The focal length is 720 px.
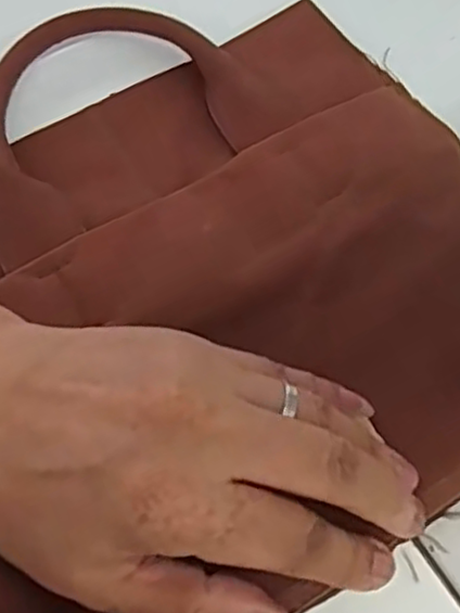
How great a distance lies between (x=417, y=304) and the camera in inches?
10.74

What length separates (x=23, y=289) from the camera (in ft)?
0.904

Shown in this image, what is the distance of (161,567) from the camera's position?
0.738 ft

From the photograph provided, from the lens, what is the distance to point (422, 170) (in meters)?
0.294

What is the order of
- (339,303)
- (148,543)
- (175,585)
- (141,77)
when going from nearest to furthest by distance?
(148,543) → (175,585) → (339,303) → (141,77)

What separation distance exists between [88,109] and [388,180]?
0.450 feet

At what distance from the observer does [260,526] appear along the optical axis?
204 millimetres

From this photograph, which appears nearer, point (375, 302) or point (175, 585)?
point (175, 585)

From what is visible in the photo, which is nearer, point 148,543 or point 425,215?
point 148,543

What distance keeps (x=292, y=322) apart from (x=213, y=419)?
7.6cm

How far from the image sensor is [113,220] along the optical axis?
0.286 meters

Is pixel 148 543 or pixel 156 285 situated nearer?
pixel 148 543

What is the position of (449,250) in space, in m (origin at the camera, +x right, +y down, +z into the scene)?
(0.086, -0.023, 0.281)

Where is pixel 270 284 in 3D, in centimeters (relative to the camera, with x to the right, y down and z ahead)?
(1.6, -0.9, 27.4)

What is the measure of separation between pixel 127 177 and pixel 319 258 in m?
0.088

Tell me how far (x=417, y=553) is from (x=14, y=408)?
0.139m

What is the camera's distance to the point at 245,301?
27.1 cm

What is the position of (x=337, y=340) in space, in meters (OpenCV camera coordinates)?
(0.040, 0.012, 0.267)

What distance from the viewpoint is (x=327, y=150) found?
11.82 inches

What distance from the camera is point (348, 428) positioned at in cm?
23.3

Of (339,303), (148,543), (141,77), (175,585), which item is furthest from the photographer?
(141,77)

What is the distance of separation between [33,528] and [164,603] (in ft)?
0.149

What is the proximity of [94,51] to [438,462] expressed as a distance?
23.4 cm
